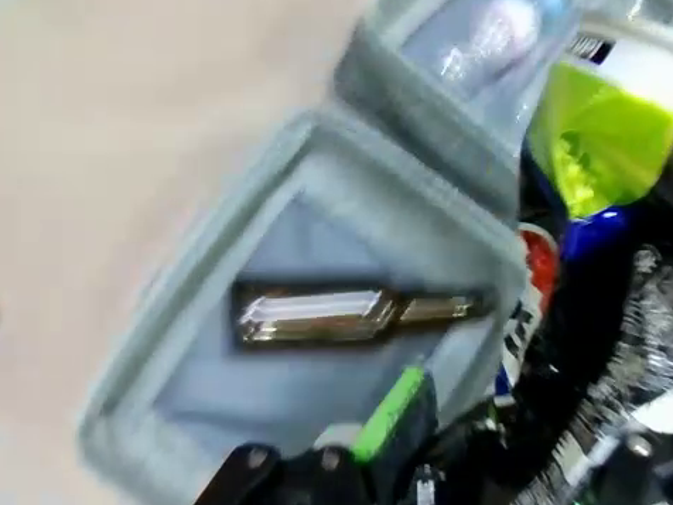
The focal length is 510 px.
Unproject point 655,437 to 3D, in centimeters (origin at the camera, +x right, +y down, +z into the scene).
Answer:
(7.0, 4.2, 9.3)

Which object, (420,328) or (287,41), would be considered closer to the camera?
(420,328)

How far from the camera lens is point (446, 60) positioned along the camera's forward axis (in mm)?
431

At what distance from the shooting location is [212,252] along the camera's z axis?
0.359 meters

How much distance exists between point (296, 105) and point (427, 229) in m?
0.153

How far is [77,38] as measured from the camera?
415 mm

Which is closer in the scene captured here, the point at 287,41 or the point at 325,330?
the point at 325,330

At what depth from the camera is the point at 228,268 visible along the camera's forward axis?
0.388m

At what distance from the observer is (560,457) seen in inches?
3.90

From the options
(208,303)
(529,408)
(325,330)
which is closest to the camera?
(529,408)

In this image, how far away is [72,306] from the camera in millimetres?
385

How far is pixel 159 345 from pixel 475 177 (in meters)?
0.273

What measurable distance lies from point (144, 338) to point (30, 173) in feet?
0.649

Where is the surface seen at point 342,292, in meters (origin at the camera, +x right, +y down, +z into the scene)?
(0.004, 0.027, 0.355)

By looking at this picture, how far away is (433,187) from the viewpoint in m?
0.339

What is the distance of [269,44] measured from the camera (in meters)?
0.429

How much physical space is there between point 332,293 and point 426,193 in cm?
9.4

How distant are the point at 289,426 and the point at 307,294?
0.360 feet

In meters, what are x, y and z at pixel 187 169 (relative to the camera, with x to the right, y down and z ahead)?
(-0.124, -0.068, 0.408)

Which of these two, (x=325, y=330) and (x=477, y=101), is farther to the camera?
(x=477, y=101)

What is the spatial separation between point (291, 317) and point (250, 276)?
0.061m

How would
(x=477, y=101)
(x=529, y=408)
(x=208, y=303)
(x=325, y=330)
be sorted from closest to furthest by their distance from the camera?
(x=529, y=408)
(x=325, y=330)
(x=208, y=303)
(x=477, y=101)

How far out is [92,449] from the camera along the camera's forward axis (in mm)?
304
